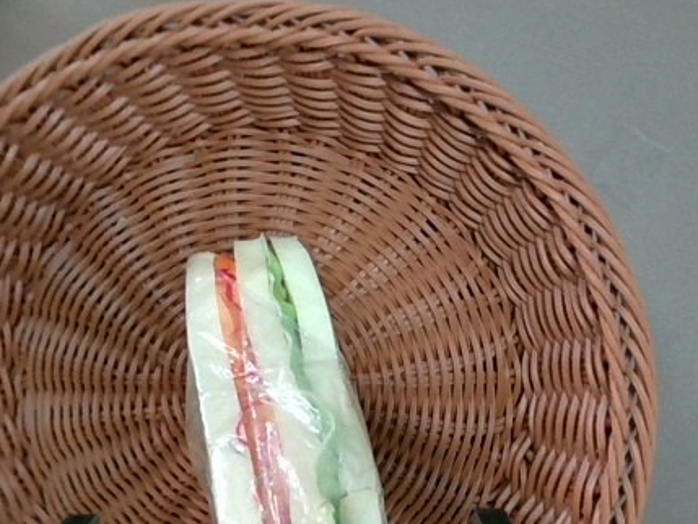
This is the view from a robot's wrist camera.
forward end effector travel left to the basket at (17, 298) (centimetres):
11
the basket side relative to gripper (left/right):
left
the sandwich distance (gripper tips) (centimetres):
2
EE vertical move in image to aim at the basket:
up
